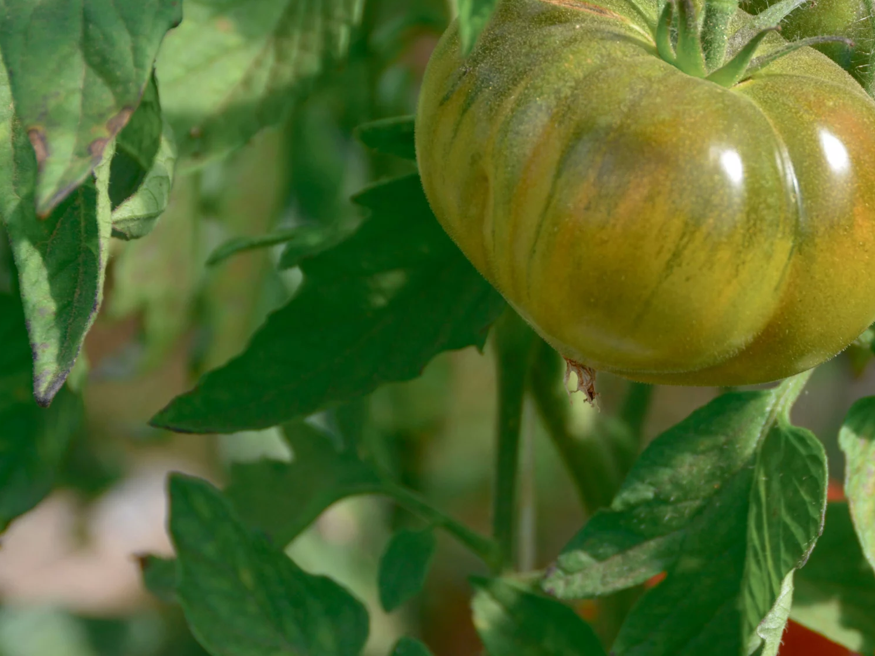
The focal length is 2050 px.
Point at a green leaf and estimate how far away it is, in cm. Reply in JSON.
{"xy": [351, 322], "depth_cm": 42.9}
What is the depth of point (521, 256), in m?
0.35
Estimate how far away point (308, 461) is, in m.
0.51
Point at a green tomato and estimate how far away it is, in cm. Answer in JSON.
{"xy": [663, 187], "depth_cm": 33.8}
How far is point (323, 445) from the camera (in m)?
0.50
